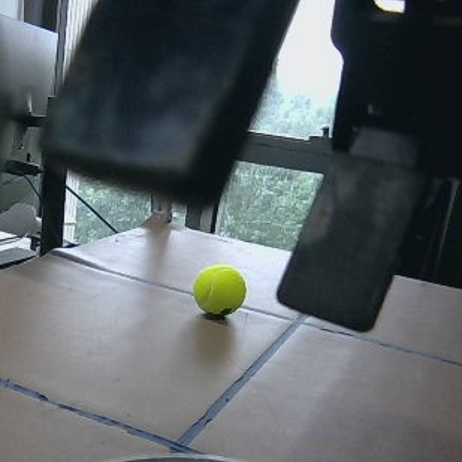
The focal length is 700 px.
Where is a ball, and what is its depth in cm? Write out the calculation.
Position in the image: (219, 289)
Edge pixels: (193, 290), (245, 290)
Apparent span = 245 - 193 = 52 px
Physical span ~ 6.6 cm
Depth = focal length * physical span / apparent span = 700 * 6.6 / 52 = 88.8 cm
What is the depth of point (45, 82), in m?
1.28
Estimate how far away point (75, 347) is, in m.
0.75
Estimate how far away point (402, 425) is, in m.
0.67
